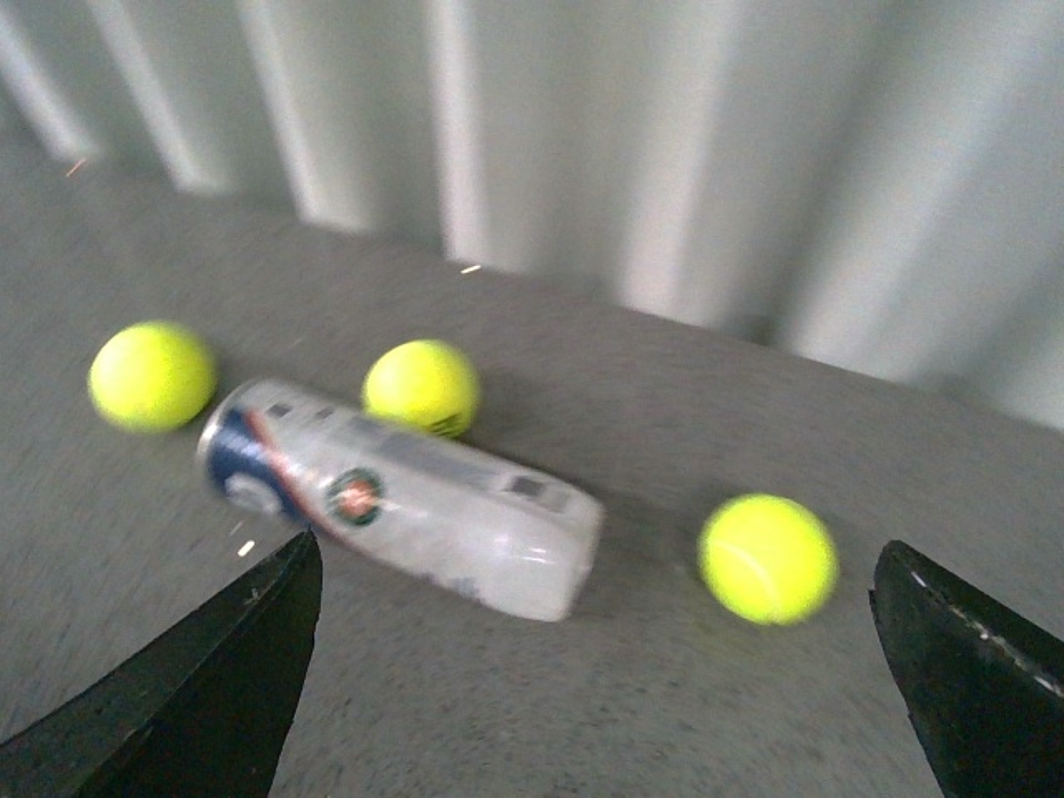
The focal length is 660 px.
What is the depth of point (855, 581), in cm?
38.5
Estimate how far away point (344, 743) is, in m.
0.328
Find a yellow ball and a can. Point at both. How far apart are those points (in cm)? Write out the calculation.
Yellow ball: at (767, 552), depth: about 33.3 cm
Can: at (474, 522), depth: about 32.4 cm
Difference in the image plane: about 14.8 cm
Depth difference = 33.3 - 32.4 = 0.9 cm
Straight-line distance = sqrt(difference in the image plane^2 + depth difference^2) = sqrt(14.8^2 + 0.9^2) = 14.8 cm
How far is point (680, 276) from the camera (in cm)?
50.3
